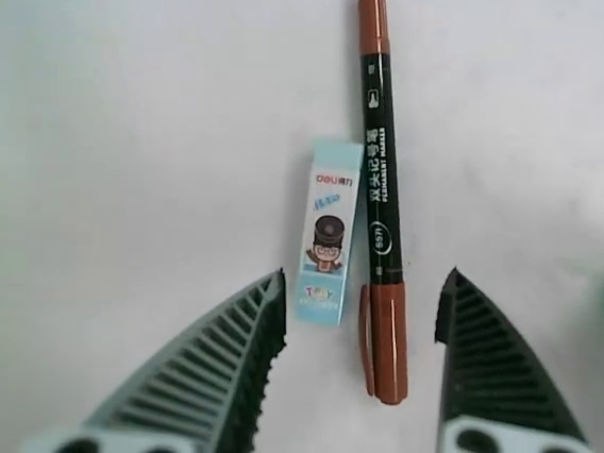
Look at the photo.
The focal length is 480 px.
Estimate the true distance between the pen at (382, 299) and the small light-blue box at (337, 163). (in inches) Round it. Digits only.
2
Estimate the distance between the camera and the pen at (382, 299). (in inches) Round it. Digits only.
6
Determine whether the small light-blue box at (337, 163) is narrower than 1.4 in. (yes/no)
Yes
